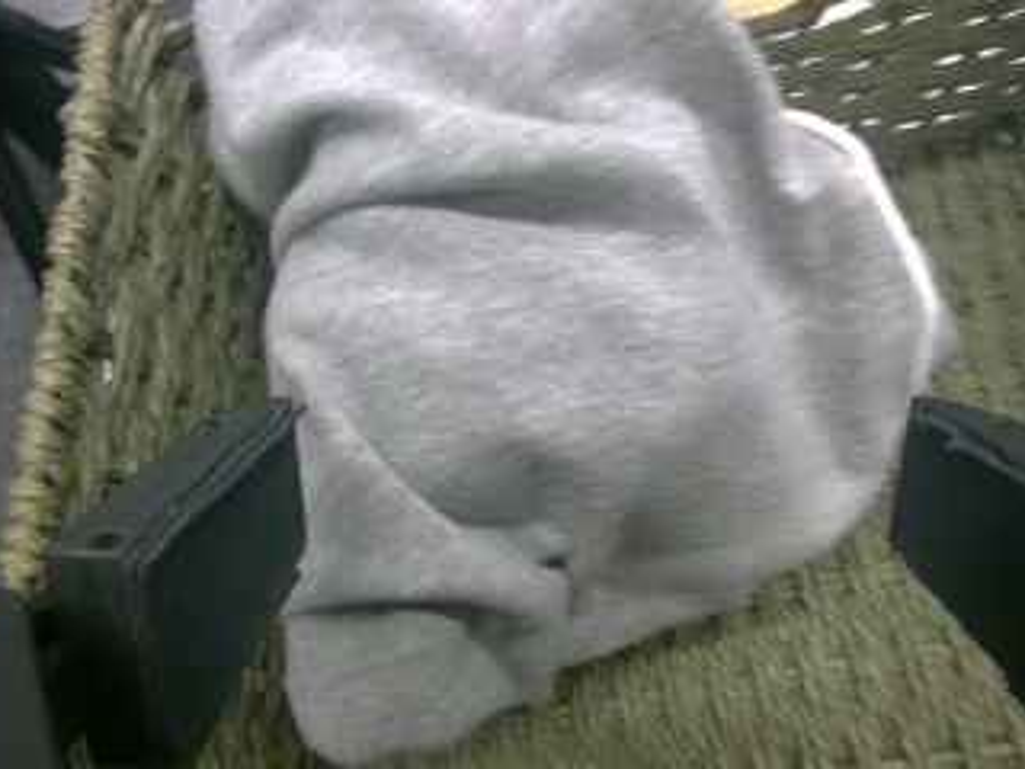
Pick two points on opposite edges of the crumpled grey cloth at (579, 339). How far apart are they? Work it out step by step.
Actual size ~ 12.5 cm
Opposite edges: (272, 383), (935, 289)
Apparent size = sqrt((935 - 272)**2 + (383 - 289)**2) = 670 px
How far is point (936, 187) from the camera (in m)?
0.235
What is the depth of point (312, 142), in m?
0.132
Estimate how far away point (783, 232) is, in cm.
13.4
